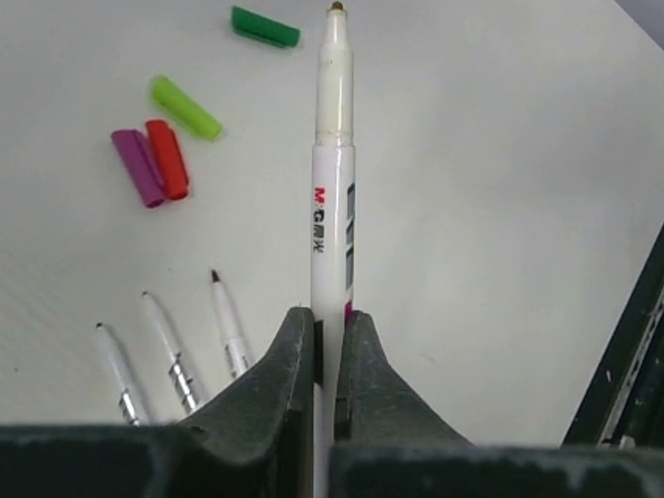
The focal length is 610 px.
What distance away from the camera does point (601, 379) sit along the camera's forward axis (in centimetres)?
37.7

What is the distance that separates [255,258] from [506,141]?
0.669ft

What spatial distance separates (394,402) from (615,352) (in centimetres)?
35.2

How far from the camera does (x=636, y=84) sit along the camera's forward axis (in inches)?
19.65

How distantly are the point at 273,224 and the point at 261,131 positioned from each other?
5.7 cm

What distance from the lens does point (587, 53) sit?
19.16 inches

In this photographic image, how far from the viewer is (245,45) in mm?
361

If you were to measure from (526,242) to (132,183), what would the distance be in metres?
0.243

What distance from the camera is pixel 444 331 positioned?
1.128ft

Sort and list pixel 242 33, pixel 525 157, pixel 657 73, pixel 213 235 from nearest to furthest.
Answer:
pixel 213 235 → pixel 242 33 → pixel 525 157 → pixel 657 73

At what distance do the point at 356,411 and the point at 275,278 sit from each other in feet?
0.766

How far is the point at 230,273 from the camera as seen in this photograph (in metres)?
0.309

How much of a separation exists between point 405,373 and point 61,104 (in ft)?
0.731

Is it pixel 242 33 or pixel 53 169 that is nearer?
pixel 53 169

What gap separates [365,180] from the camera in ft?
1.180

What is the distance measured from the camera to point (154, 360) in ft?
0.918

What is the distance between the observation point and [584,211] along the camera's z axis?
1.385 feet

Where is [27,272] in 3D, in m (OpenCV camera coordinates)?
(-0.135, 0.010, 0.274)

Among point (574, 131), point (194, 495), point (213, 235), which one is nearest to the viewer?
point (194, 495)

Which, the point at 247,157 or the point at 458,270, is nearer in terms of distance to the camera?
the point at 247,157

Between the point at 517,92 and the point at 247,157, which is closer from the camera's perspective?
the point at 247,157

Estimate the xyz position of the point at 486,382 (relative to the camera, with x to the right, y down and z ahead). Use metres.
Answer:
(0.088, 0.076, 0.343)

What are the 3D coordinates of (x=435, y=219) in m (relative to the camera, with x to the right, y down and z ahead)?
(0.063, -0.018, 0.369)
